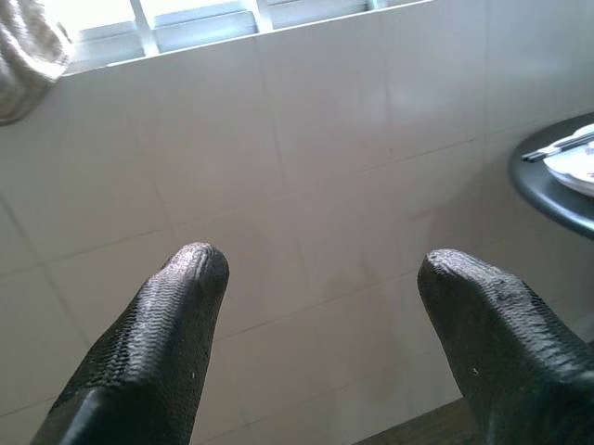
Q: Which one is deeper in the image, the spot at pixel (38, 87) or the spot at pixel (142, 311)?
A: The spot at pixel (38, 87)
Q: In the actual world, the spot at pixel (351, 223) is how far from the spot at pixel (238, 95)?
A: 28.9 centimeters
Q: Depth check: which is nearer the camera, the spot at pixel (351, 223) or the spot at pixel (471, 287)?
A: The spot at pixel (471, 287)
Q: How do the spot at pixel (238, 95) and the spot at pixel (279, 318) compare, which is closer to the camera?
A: The spot at pixel (238, 95)
